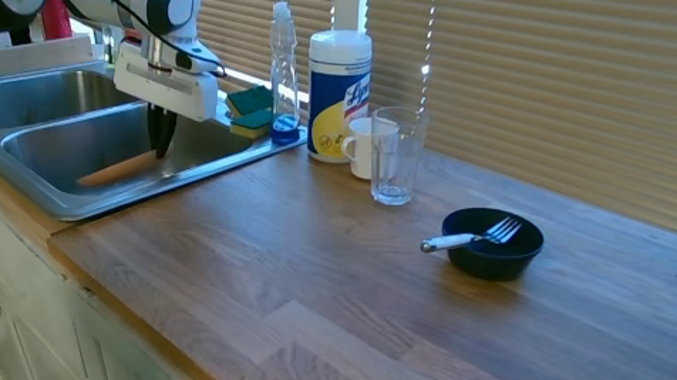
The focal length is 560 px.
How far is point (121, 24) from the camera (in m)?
0.814
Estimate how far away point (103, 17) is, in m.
0.813
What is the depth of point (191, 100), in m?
0.921
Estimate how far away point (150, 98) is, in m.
0.965
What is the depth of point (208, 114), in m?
0.929
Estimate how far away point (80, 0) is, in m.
0.795
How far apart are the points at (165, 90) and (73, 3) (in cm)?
19.1
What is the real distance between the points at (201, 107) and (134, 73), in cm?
15.1
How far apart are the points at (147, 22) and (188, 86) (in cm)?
14.4
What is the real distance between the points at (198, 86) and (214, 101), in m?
0.043
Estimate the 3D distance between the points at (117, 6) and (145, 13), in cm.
4.4
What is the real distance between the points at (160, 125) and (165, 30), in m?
0.205
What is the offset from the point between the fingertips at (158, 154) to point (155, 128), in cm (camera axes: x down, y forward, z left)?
-4.0, -3.2, -0.3
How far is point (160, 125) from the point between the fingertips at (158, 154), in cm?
6.0
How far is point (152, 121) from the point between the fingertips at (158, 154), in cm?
6.2
